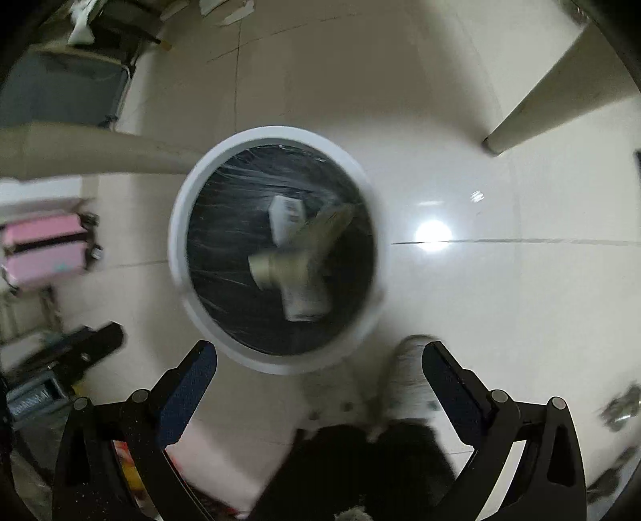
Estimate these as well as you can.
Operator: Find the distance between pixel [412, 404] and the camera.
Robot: 0.410m
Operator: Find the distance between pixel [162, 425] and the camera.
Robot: 0.054m
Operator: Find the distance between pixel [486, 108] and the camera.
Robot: 0.327m
